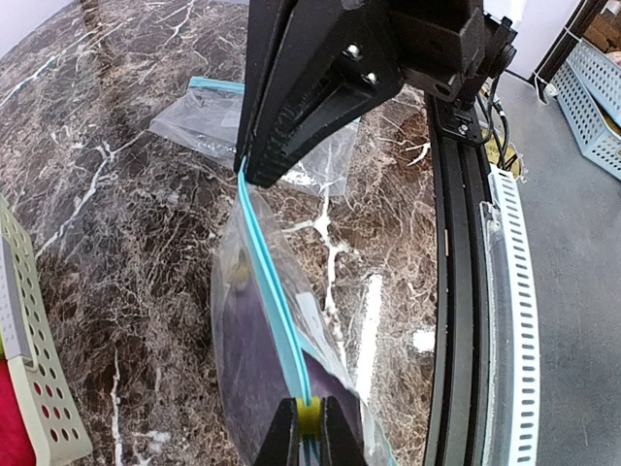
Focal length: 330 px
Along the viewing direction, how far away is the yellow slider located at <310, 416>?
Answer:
About 90 millimeters from the camera.
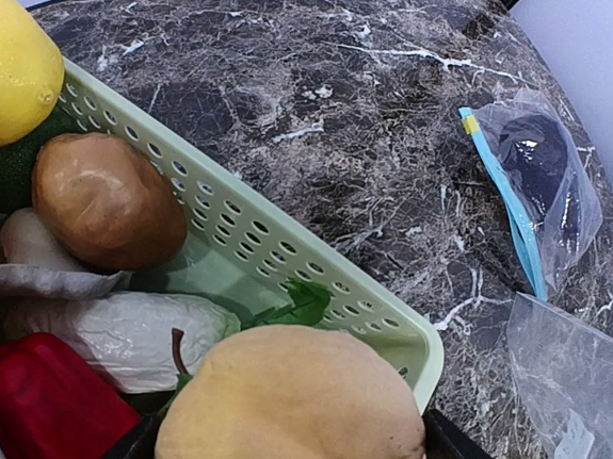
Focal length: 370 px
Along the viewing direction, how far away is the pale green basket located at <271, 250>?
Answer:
About 171 millimeters from the camera.
